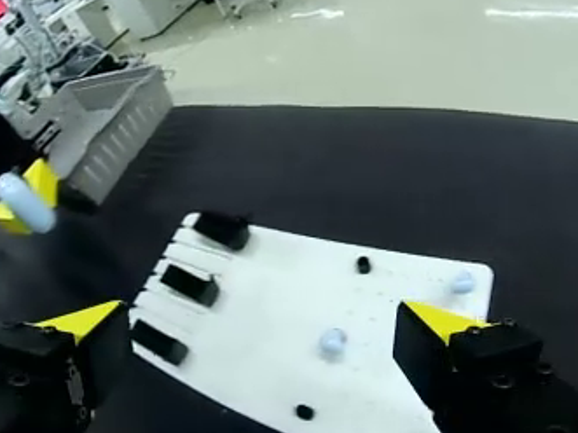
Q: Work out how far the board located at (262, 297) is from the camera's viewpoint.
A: 30.1 centimetres
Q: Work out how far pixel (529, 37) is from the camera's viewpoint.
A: 152.0 centimetres
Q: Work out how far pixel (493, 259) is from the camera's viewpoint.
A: 25.7 centimetres
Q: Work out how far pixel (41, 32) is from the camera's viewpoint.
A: 218.9 centimetres
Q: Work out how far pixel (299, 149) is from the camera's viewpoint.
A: 40.3 centimetres
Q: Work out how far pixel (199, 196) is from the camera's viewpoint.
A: 41.0 centimetres
